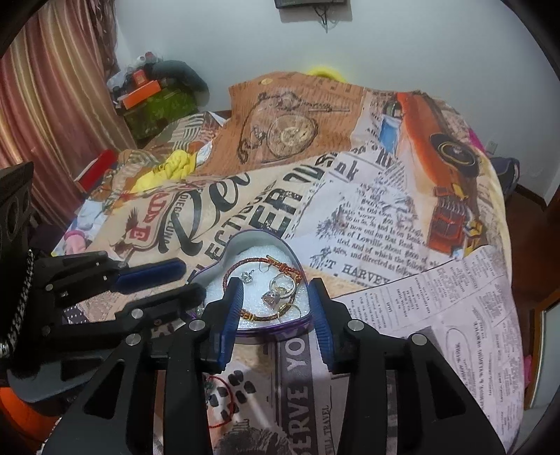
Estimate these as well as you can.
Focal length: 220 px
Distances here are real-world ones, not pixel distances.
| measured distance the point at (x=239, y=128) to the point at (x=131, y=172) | 55 cm |
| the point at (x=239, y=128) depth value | 55 cm |
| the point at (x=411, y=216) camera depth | 22 cm |
